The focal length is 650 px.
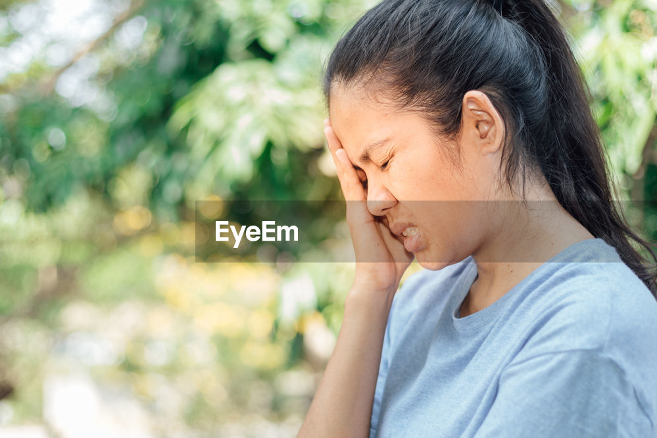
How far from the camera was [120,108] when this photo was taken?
202 cm

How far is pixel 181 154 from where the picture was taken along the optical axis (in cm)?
201

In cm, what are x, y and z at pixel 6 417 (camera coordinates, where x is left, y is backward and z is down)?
(189, -377, 117)

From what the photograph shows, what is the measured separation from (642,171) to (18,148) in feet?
6.73

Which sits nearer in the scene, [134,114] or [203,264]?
[134,114]

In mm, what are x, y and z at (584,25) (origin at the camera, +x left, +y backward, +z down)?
(-626, -1597, -472)

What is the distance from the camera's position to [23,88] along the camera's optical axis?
2542mm

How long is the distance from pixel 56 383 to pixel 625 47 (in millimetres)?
3841

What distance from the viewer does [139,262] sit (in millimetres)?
3871

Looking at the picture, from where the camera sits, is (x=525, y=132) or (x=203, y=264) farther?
(x=203, y=264)

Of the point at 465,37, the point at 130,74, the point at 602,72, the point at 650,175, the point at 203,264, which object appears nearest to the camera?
the point at 465,37

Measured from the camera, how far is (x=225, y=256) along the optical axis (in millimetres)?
3002

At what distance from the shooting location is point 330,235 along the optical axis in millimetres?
2357

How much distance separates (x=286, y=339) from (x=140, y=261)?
1.41m

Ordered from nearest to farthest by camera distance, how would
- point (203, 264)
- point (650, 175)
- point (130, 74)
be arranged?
point (650, 175) < point (130, 74) < point (203, 264)

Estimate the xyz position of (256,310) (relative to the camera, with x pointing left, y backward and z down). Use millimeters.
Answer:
(438, -3945, 557)

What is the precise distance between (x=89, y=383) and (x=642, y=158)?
3.65m

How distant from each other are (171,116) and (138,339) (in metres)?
2.49

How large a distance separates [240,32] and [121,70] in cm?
84

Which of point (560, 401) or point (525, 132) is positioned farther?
point (525, 132)

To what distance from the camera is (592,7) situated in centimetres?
166

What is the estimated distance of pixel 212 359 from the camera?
4117 mm

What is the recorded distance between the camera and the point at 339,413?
847mm
